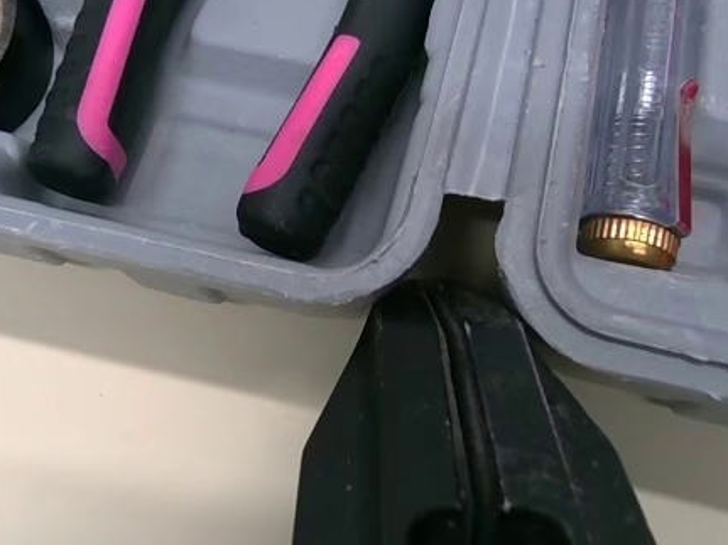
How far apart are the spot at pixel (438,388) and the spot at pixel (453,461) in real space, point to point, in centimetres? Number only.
1
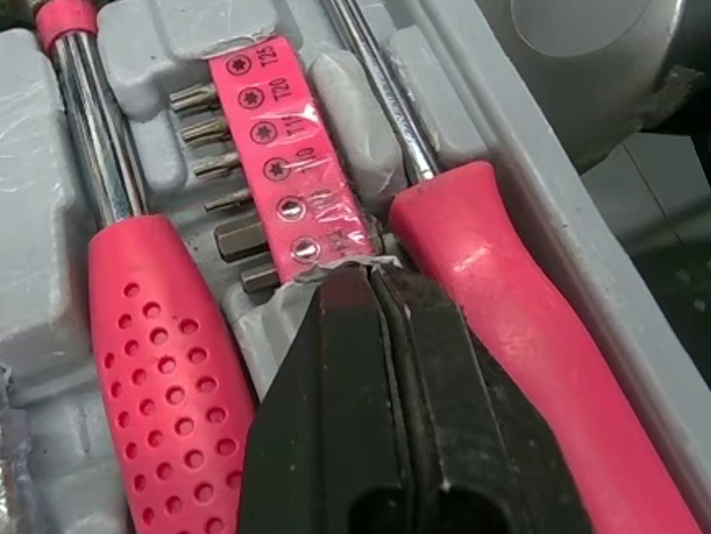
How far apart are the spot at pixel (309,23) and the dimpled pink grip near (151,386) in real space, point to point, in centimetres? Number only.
7
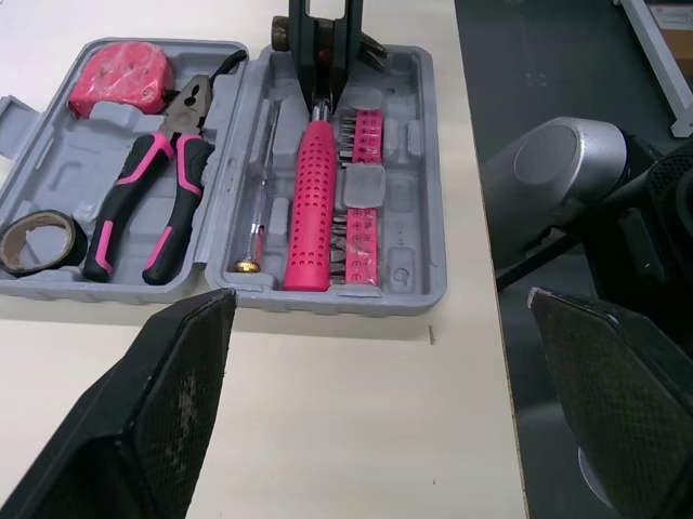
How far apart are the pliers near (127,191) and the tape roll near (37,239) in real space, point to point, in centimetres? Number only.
5
